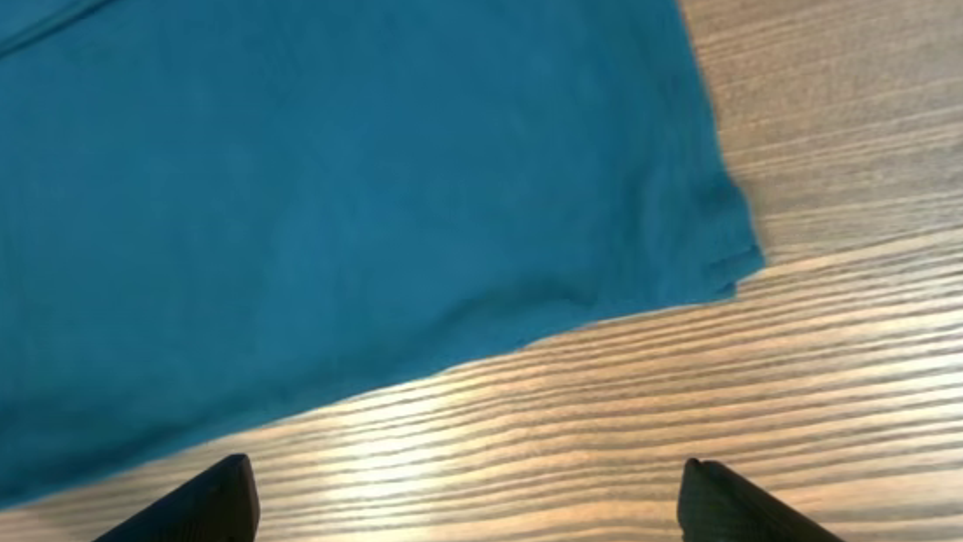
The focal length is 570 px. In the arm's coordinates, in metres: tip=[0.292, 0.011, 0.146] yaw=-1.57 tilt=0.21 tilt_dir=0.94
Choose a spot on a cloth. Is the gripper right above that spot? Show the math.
Cloth: pixel (308, 179)
Where the gripper would land: (545, 248)
Offset right in the picture ≈ -0.108 m
Offset up in the picture ≈ 0.027 m
Picture right, in the arm's axes = (cos(yaw), sin(yaw)) = (cos(-1.57), sin(-1.57)) = (0.001, -1.000)
Picture up, in the arm's axes = (-sin(yaw), cos(yaw)) = (1.000, 0.001)
Move = offset right × picture right + offset up × picture up = -0.108 × (0.001, -1.000) + 0.027 × (1.000, 0.001) = (0.027, 0.108) m
New position = tip + move = (0.292, 0.011) + (0.027, 0.108) = (0.319, 0.119) m
Distance to move = √(0.027² + 0.108²) = 0.111 m
Lined up (within 0.02 m)? 0.111 ≥ 0.02, so no
